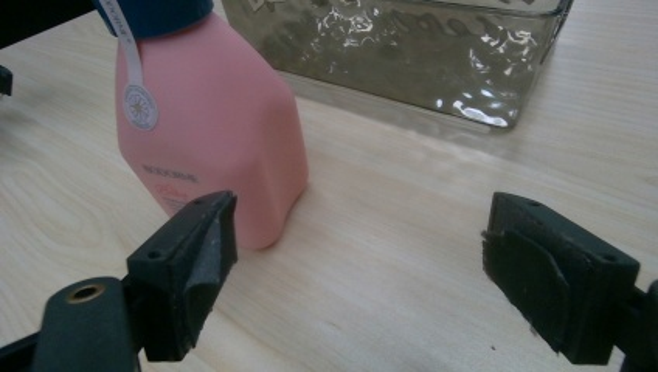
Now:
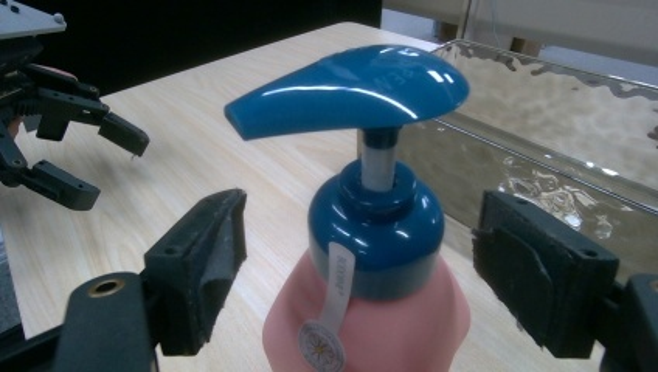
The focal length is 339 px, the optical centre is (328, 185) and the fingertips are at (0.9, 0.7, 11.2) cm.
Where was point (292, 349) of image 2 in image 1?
[126, 126]
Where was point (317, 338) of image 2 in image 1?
[133, 98]
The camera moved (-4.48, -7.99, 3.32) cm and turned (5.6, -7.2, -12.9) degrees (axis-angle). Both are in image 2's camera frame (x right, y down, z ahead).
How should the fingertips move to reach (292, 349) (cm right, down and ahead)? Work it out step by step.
Match in image 1: (126, 126)
Lens distortion: small
Without the rotation = (126, 126) rotated by (-5.6, 7.2, 12.9) degrees = (195, 126)
Parallax in y = 126 - 349 = -223 px
Pixels from centre = 126 - 185 = -59 px
Depth = (focal length × move down - pixels from centre × move ahead) / parallax = (339 × (-7.99) - (-59) × 3.32) / (-223) = (-2708.61 - (-195.88)) / (-223) = -2512.73 / (-223) = 11.3 cm
Right of the camera = (x - centre x) × depth / focal length = (292 - 328) × 11.3 / 339 = -1.2 cm
Down from the camera = (y - centre y) × depth / focal length = (349 - 185) × 11.3 / 339 = 5.5 cm
From the fingertips = (right, down, depth) - fingertips = (-1.2, 5.5, 11.3) - (0.9, 0.7, 11.2) = (-2.1, 4.8, 0.1) cm
Between the fingers? no
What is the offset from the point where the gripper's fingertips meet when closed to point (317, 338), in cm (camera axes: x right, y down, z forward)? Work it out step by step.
Match in image 1: (133, 98)
Lens distortion: small
Without the rotation = (133, 98) rotated by (-5.6, 7.2, 12.9) degrees = (208, 103)
Parallax in y = 103 - 338 = -235 px
Pixels from centre = 103 - 185 = -82 px
Depth = (focal length × move down - pixels from centre × move ahead) / parallax = (339 × (-7.99) - (-82) × 3.32) / (-235) = (-2708.61 - (-272.24)) / (-235) = -2436.37 / (-235) = 10.4 cm
Right of the camera = (x - centre x) × depth / focal length = (317 - 328) × 10.4 / 339 = -0.3 cm
Down from the camera = (y - centre y) × depth / focal length = (338 - 185) × 10.4 / 339 = 4.7 cm
From the fingertips = (right, down, depth) - fingertips = (-0.3, 4.7, 10.4) - (0.9, 0.7, 11.2) = (-1.2, 4.0, -0.8) cm
Between the fingers? no
